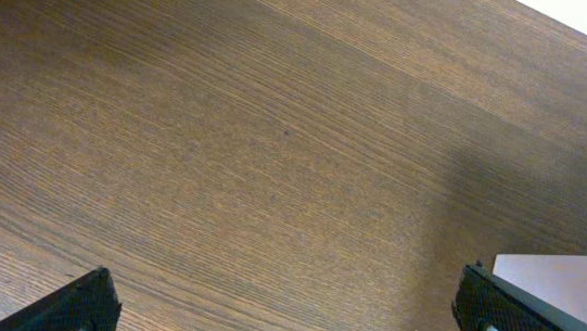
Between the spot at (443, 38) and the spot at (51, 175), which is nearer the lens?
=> spot at (51, 175)
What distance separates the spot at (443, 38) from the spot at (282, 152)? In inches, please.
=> 8.2
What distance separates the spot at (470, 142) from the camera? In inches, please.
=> 13.1
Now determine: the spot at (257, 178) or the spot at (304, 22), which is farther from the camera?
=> spot at (304, 22)
